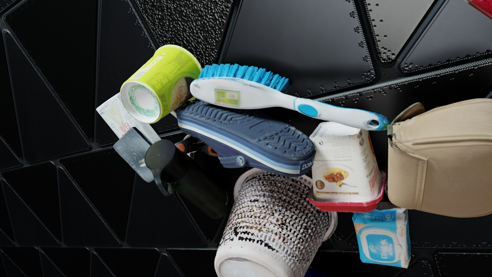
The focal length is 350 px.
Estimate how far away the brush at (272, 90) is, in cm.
54.0
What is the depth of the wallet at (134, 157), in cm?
77.9
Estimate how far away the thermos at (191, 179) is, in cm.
67.9
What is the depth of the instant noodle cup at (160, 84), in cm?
61.3
